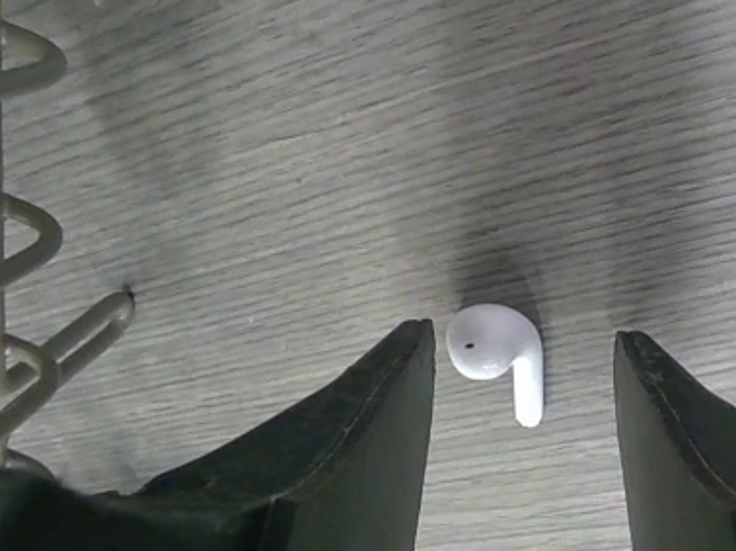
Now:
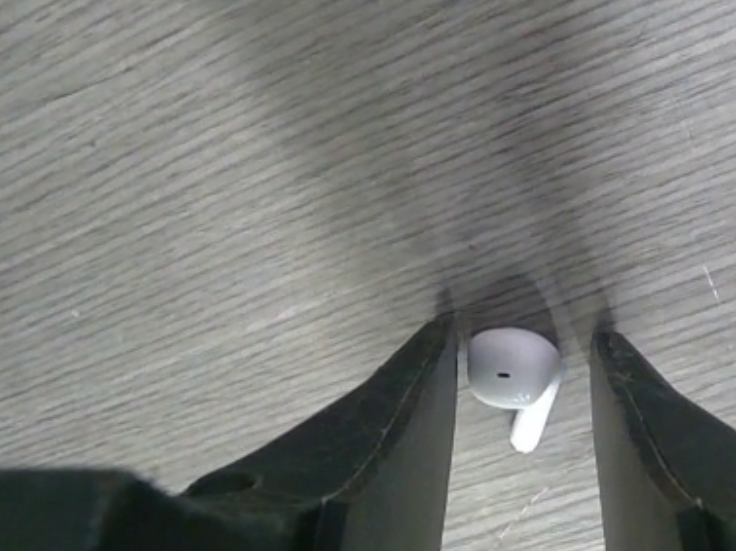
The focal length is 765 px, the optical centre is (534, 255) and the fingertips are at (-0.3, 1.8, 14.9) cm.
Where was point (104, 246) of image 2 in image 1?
[288, 266]
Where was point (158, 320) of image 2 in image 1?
[319, 336]
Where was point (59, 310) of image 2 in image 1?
[238, 315]
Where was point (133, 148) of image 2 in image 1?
[332, 189]
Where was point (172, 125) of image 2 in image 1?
[369, 174]
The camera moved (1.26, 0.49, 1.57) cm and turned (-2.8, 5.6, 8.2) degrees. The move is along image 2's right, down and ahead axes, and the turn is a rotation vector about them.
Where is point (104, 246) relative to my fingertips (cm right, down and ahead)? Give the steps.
Same point in image 1: (288, 266)
Lens distortion: small
Without the rotation = (288, 266) rotated by (2.8, -5.6, -8.2) degrees = (205, 270)
Shift in x = 205 - 104 = 101 px
Pixels from centre = 205 - 534 = -329 px
Depth = (focal length * move right - pixels from centre * move ahead) / shift = (765 * 1.26 - (-329) * 1.57) / 101 = (963.9 - (-516.53)) / 101 = 1480.43 / 101 = 14.7 cm
Right of the camera = (x - centre x) * depth / focal length = (104 - 534) * 14.7 / 765 = -8.3 cm
Down from the camera = (y - centre y) * depth / focal length = (246 - 255) * 14.7 / 765 = -0.2 cm
Offset = (right, down, depth) - fingertips = (-8.3, -0.2, 14.7) - (-0.3, 1.8, 14.9) = (-8.0, -2.0, -0.2) cm
Is that point where the fingertips would close? no
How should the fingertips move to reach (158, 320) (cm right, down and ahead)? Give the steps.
Same point in image 1: (319, 336)
Lens distortion: small
Without the rotation = (319, 336) rotated by (2.8, -5.6, -8.2) degrees = (249, 336)
Shift in x = 249 - 158 = 91 px
Pixels from centre = 249 - 534 = -285 px
Depth = (focal length * move right - pixels from centre * move ahead) / shift = (765 * 1.26 - (-285) * 1.57) / 91 = (963.9 - (-447.45)) / 91 = 1411.35 / 91 = 15.5 cm
Right of the camera = (x - centre x) * depth / focal length = (158 - 534) * 15.5 / 765 = -7.6 cm
Down from the camera = (y - centre y) * depth / focal length = (320 - 255) * 15.5 / 765 = 1.3 cm
Offset = (right, down, depth) - fingertips = (-7.6, 1.3, 15.5) - (-0.3, 1.8, 14.9) = (-7.3, -0.5, 0.6) cm
Is that point where the fingertips would close? no
